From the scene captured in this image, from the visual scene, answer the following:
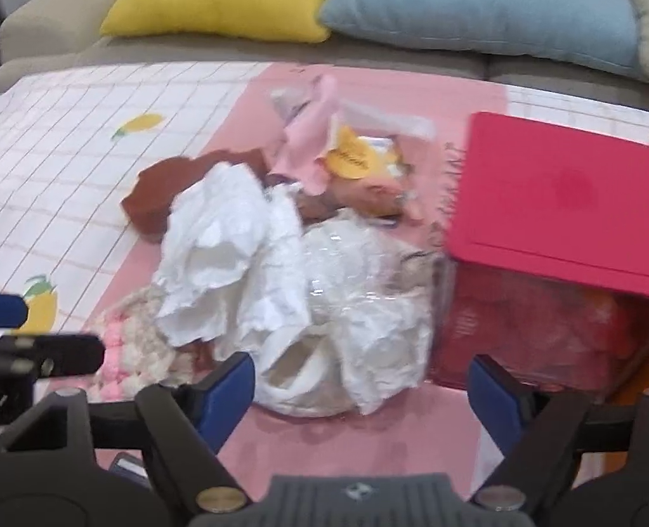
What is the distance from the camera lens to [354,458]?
9.96 inches

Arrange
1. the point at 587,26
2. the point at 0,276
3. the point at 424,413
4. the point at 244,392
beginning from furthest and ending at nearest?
the point at 587,26
the point at 0,276
the point at 424,413
the point at 244,392

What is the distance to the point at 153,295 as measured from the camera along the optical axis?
11.21 inches

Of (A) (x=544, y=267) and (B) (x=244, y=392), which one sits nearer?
(B) (x=244, y=392)

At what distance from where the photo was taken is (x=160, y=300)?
277 mm

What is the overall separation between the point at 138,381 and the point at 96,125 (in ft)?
1.303

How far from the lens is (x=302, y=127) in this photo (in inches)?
13.20

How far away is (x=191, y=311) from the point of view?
9.99 inches

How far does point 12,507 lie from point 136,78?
2.152 feet

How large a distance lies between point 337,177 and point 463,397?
0.572 ft

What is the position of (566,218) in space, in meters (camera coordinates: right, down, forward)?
(0.110, -0.020, 0.197)

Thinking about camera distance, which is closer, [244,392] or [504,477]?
[504,477]

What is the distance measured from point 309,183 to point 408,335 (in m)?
0.154

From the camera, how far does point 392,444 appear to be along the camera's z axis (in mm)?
256

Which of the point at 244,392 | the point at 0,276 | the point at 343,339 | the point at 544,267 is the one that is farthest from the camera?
the point at 0,276

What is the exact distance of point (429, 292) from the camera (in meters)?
0.252

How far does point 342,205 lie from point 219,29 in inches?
16.77

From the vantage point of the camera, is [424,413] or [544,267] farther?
[424,413]

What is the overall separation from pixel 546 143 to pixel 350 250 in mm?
127

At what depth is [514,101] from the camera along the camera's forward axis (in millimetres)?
453

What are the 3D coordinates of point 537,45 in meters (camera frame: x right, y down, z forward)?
(0.255, -0.266, 0.495)

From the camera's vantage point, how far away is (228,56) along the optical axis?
0.618 metres

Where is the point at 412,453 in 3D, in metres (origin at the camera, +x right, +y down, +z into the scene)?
(0.048, 0.107, 0.251)
